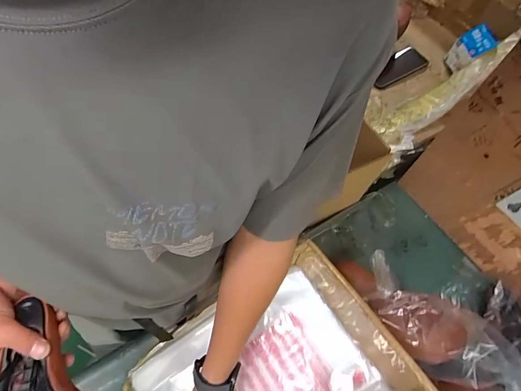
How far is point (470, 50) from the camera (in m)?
0.83
